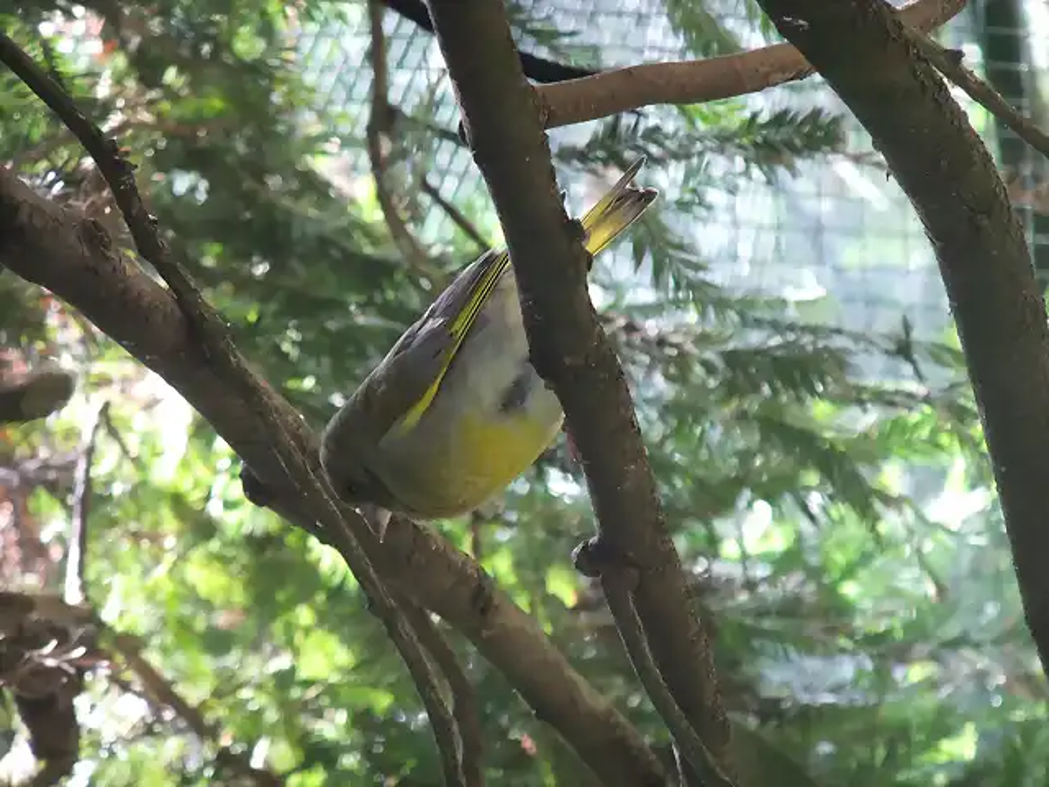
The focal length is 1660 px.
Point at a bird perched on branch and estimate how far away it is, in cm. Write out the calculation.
Location: (459, 392)
Endpoints: (367, 507), (643, 159)
Apparent size = √((643 - 367)² + (507 - 159)²) = 444 px
Actual size ≈ 12.9 cm
Distance = focal length · actual size / apparent size = 1660 · 12.9 / 444 = 48.2 cm
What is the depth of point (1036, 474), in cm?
40.4
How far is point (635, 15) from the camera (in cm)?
68.4
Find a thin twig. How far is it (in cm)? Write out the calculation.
Location: (82, 509)
Endpoints: (71, 602), (102, 402)
Apparent size = √((102 - 71)² + (602 - 402)²) = 202 px
Actual size ≈ 7.6 cm
Distance = focal length · actual size / apparent size = 1660 · 7.6 / 202 = 62.5 cm
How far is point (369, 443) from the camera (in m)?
0.496
